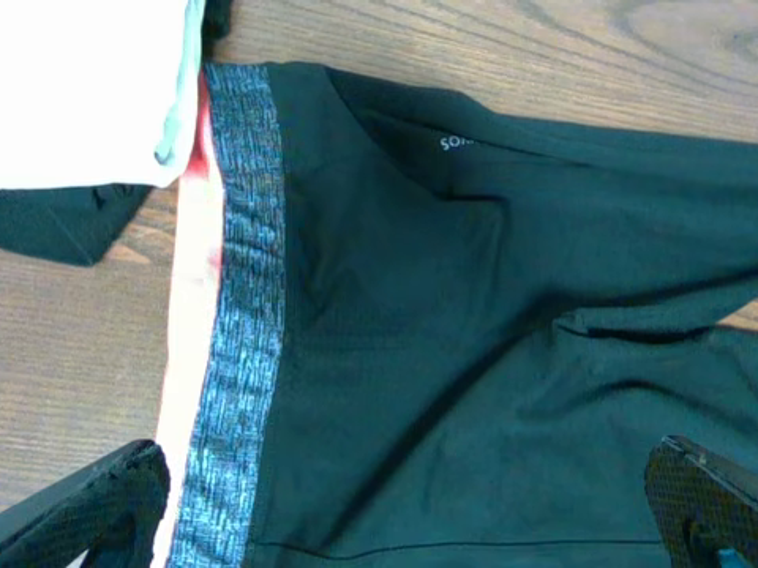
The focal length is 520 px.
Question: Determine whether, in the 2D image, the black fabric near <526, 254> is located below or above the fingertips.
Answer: Above.

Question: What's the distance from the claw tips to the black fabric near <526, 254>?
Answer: About 10.0 in.

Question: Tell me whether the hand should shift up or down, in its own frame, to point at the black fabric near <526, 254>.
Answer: Down.

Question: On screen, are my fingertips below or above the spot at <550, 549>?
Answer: Above.

